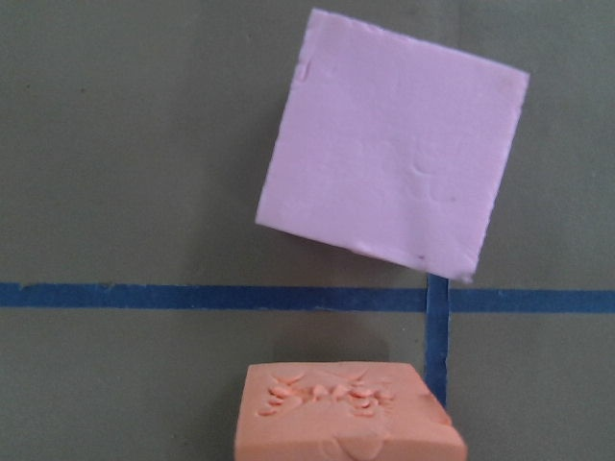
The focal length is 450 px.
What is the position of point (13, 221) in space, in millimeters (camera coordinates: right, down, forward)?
(-113, -4, 172)

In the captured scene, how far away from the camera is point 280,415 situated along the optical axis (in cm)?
12.1

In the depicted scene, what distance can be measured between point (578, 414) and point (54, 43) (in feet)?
0.845

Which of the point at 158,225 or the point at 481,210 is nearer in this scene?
the point at 481,210

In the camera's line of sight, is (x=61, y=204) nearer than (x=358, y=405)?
No

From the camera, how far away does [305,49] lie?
4.60 inches

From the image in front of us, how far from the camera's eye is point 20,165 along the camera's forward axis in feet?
0.562

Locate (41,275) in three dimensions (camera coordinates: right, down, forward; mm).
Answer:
(-103, 17, 173)

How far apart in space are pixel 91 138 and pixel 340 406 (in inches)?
5.29

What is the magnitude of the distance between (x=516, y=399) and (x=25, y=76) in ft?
0.766

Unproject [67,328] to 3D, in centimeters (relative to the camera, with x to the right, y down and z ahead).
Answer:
(-9.4, 3.8, 17.4)

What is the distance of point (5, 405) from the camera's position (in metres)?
0.174

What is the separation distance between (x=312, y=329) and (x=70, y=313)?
0.095 metres

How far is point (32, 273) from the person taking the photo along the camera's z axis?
0.173m

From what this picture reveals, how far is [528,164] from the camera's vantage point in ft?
0.593

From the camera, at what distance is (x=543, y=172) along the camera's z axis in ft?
0.594

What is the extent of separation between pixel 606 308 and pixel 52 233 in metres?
0.225

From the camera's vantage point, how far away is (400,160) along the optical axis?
0.119 m

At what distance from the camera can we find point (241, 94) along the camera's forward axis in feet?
0.572

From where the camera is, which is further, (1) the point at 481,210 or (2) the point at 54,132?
(2) the point at 54,132

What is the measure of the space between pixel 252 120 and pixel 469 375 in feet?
0.443
